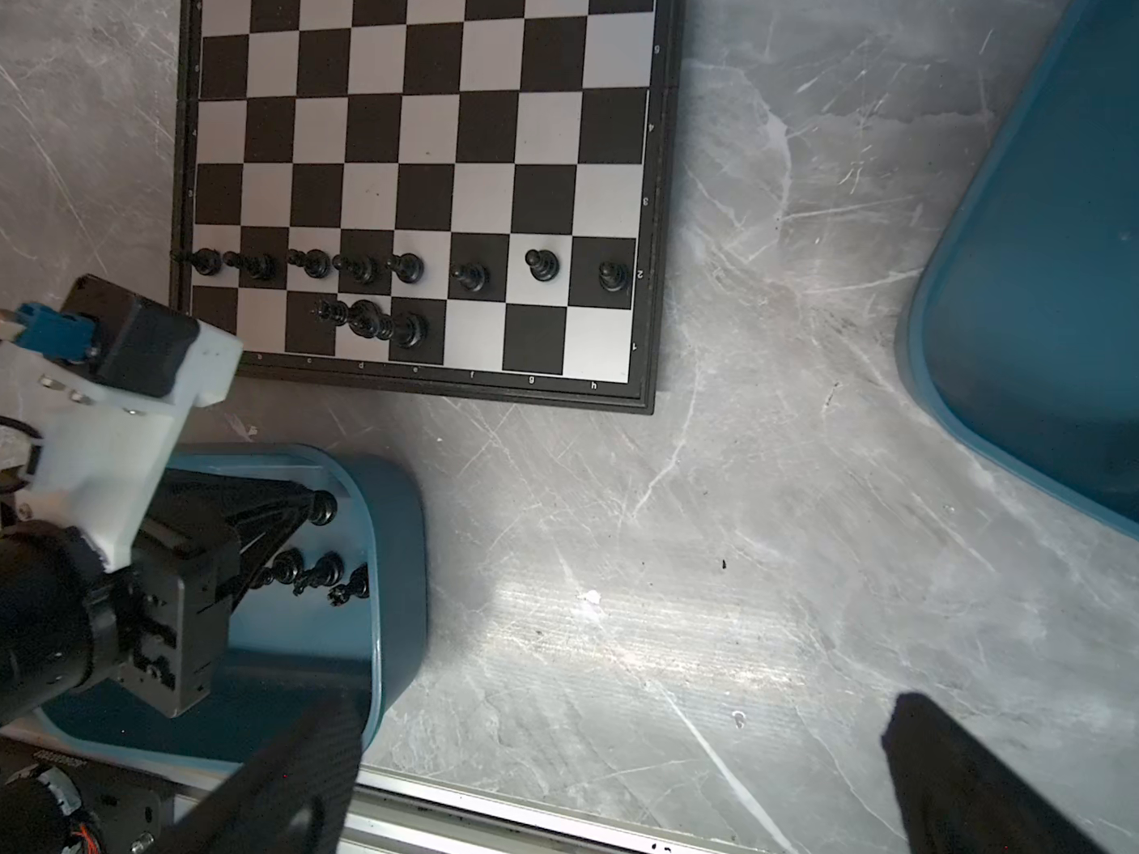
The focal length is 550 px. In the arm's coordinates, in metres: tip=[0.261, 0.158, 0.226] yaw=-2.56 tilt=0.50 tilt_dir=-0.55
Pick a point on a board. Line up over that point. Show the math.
Board: pixel (431, 93)
Going straight down, the gripper lands at: (703, 500)
Error right in the picture ≈ -0.149 m
Error up in the picture ≈ 0.215 m
Picture right, in the arm's axes = (cos(yaw), sin(yaw)) = (cos(-2.56), sin(-2.56)) = (-0.836, -0.549)
Picture up, in the arm's axes = (-sin(yaw), cos(yaw)) = (0.549, -0.836)
Move = error right × picture right + error up × picture up = -0.149 × (-0.836, -0.549) + 0.215 × (0.549, -0.836) = (0.243, -0.098) m
Goal = tip + move = (0.261, 0.158) + (0.243, -0.098) = (0.504, 0.060) m
Distance to move = √(0.243² + (-0.098)²) = 0.262 m
Lined up before moving (within 0.02 m)? 0.262 ≥ 0.02, so no
